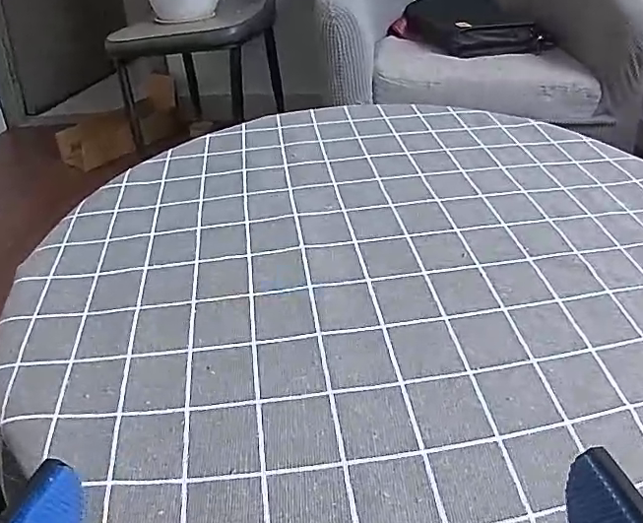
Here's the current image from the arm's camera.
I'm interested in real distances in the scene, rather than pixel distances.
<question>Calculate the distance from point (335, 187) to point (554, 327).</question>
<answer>About 20.0 cm</answer>
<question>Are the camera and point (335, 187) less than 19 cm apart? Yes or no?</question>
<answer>No</answer>
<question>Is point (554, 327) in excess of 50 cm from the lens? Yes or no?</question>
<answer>No</answer>
